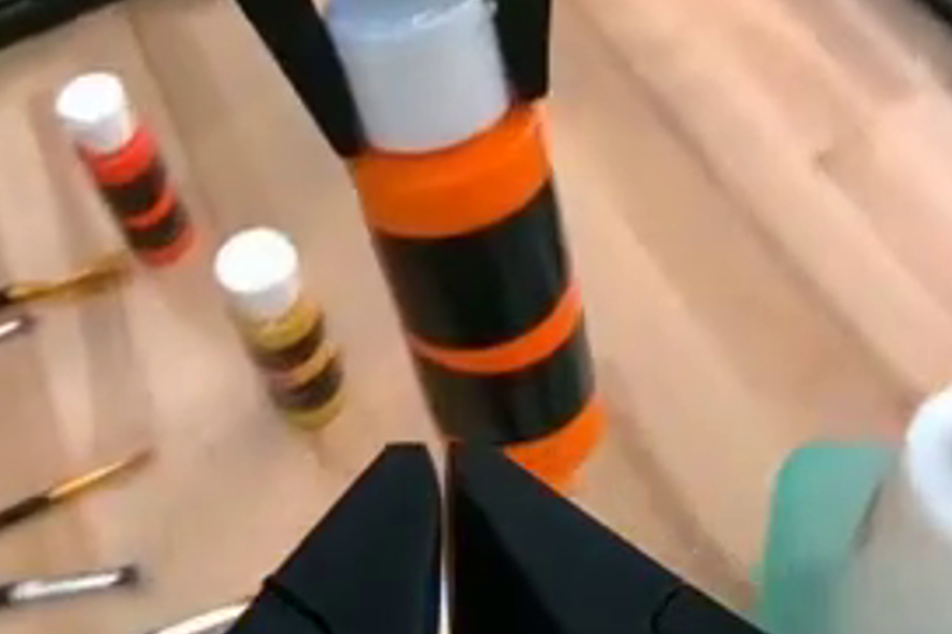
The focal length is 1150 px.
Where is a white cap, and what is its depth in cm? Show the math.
Pixel: (407, 15)
Endpoints: (350, 80), (492, 30)
Size in the image = √((492 - 350)² + (80 - 30)²) = 151 px
Real size ≈ 2.3 cm
Distance from the camera = focal length · real size / size in the image = 1150 · 2.3 / 151 = 17.5 cm
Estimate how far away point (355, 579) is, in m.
0.08
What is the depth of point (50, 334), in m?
0.53
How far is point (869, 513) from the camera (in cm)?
32.8
